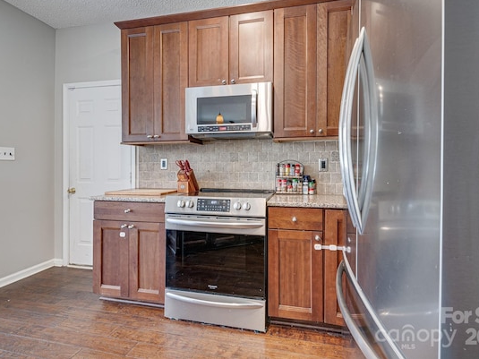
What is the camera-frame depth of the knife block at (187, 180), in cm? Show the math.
Opposite edges: (192, 169), (192, 195)
Real size across the line of sight: about 23.6 cm
Apparent size = 195 - 169 = 26 px
Focal length: about 270 px
Distance from the camera = focal length * real size / apparent size = 270 * 23.6 / 26 = 245.1 cm
